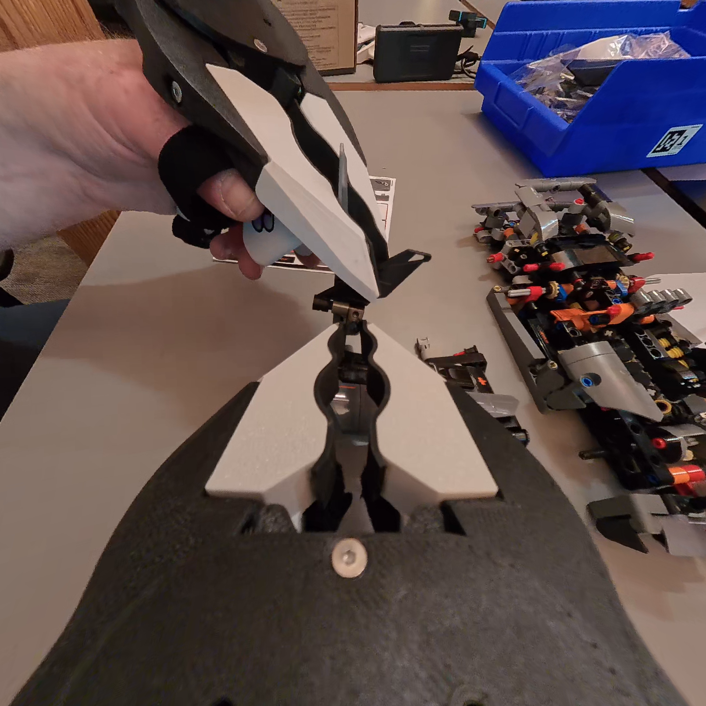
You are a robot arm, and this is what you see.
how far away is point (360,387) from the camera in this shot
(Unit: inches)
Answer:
5.9 inches
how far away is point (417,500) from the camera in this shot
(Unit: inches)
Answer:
2.6 inches
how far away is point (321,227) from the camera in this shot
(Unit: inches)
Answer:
4.6 inches
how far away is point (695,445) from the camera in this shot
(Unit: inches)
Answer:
6.5 inches
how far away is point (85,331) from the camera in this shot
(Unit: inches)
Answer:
8.5 inches
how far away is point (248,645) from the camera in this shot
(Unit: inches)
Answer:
1.6 inches
